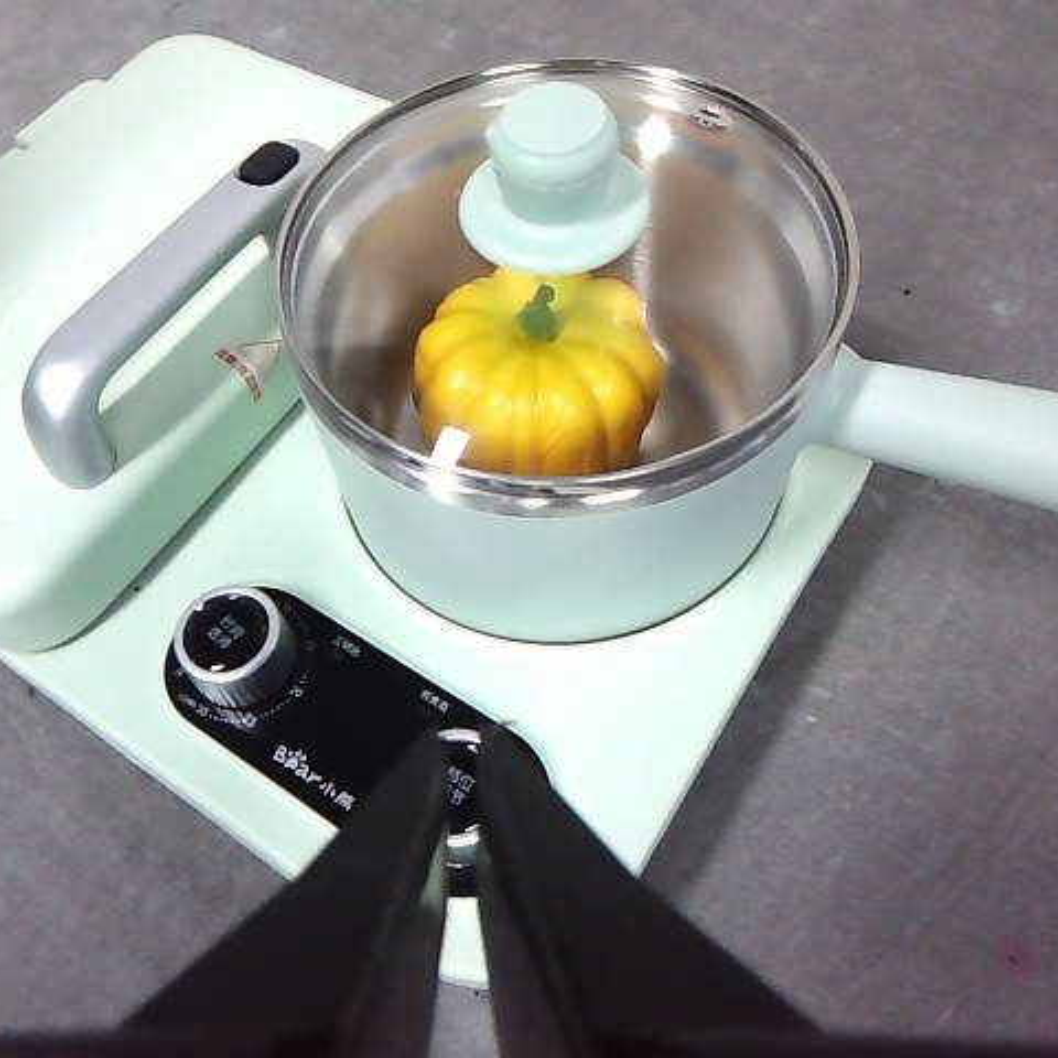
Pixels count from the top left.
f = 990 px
1. Suppose the left side of the image were blacked out. Would the knob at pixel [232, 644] be hidden?
Yes.
2. Which way should the gripper drift, left or right, to bump into the knob?
Left.
